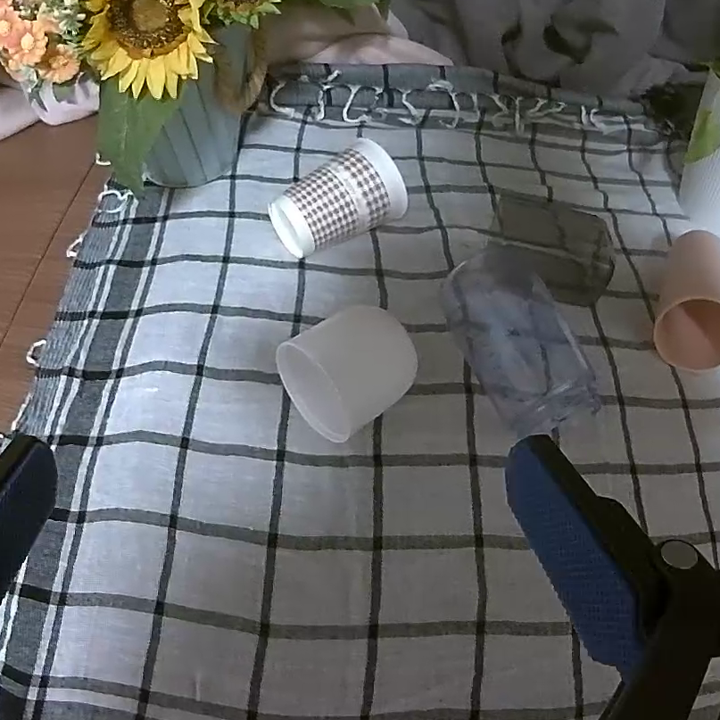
[INFO] closest between the sunflower vase at x=195, y=146 and the checked cloth at x=244, y=606: The checked cloth.
[INFO] closest between the frosted white cup at x=354, y=364 and the checked paper cup at x=343, y=199: The frosted white cup.
[INFO] the checked paper cup at x=343, y=199 tip-to-tip length: 10.6 cm.
[INFO] the frosted white cup at x=354, y=364_width: 8.3 cm.
[INFO] width (the checked paper cup at x=343, y=199): 5.9 cm.
